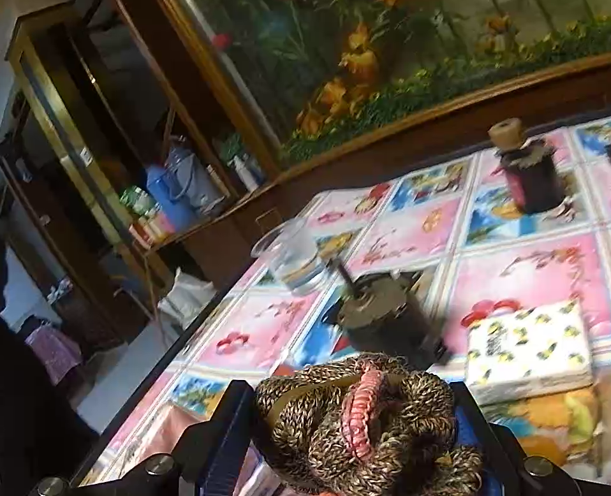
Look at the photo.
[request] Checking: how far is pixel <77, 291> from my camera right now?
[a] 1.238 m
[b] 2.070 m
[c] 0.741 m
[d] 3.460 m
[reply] [d]
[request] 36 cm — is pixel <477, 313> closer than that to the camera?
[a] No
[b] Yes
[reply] [b]
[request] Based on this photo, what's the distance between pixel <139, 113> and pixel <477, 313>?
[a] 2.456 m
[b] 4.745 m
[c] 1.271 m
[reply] [a]
